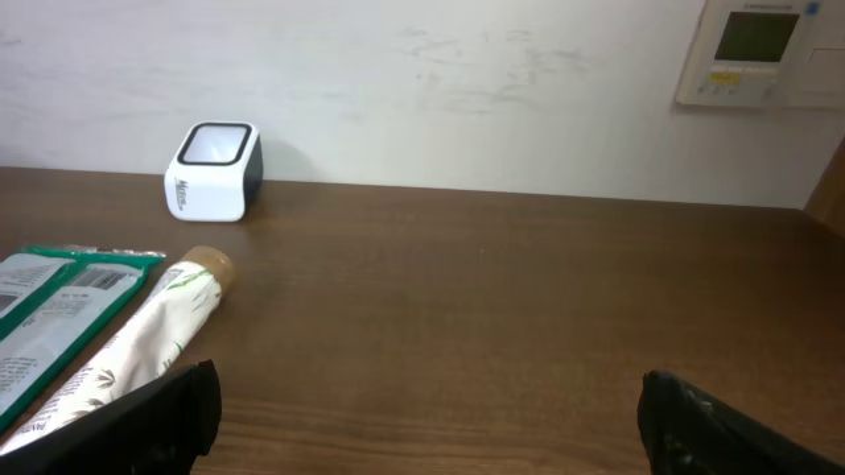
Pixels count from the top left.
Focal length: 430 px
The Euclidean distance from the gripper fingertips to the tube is 26 centimetres.
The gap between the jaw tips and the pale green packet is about 40 centimetres.
